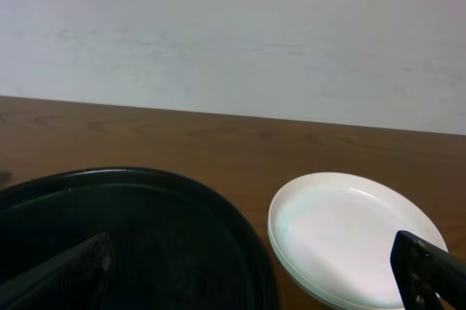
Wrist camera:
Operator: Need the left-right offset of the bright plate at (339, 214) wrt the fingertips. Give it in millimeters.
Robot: right: 113 millimeters
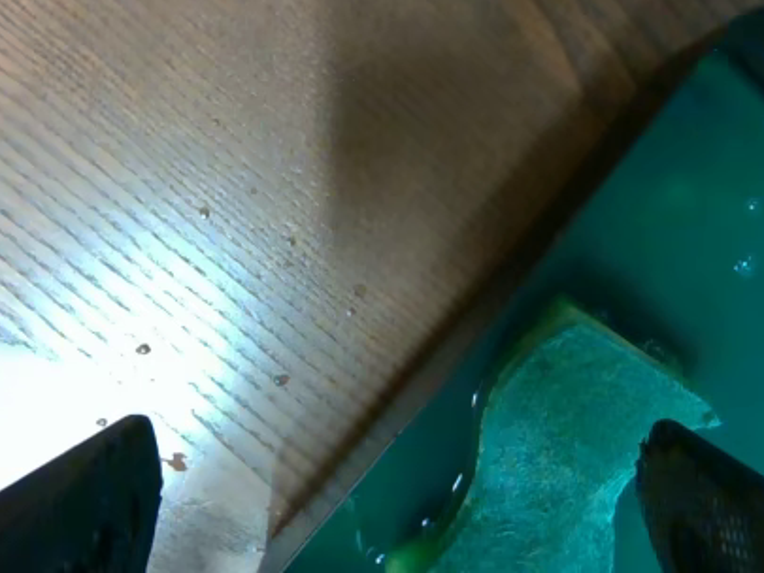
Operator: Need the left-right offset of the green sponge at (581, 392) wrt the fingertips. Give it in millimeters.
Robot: right: 60 millimeters
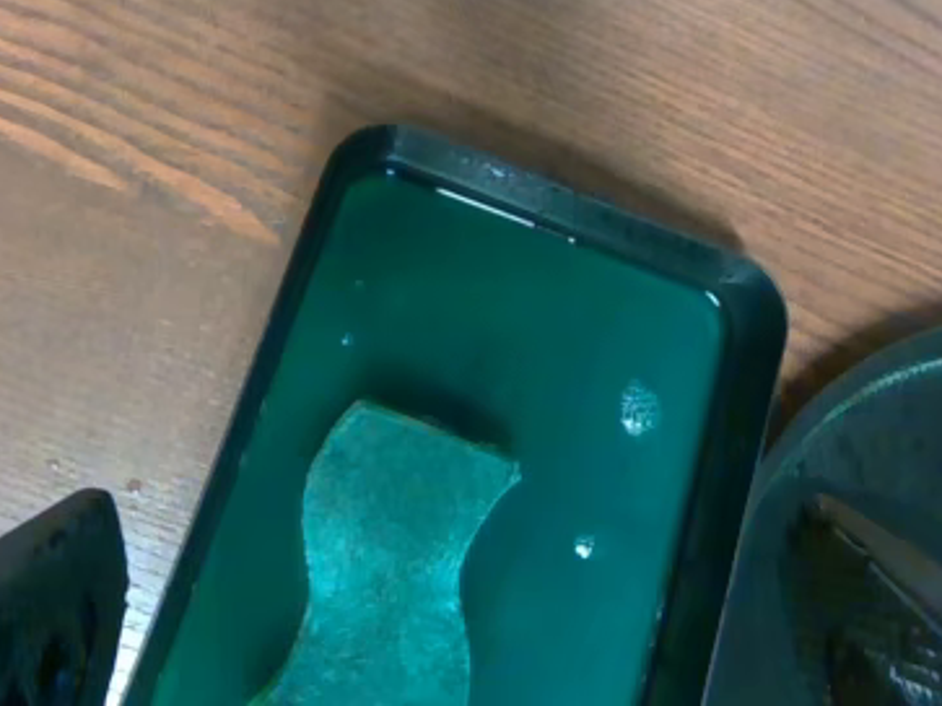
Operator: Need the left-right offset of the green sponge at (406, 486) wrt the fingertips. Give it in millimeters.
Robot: left: 17 millimeters
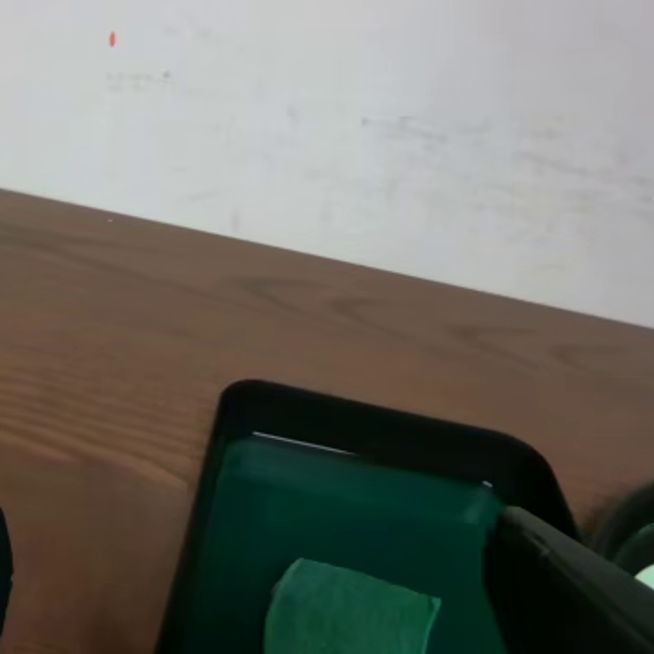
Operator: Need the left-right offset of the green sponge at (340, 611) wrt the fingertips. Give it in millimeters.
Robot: right: 37 millimeters
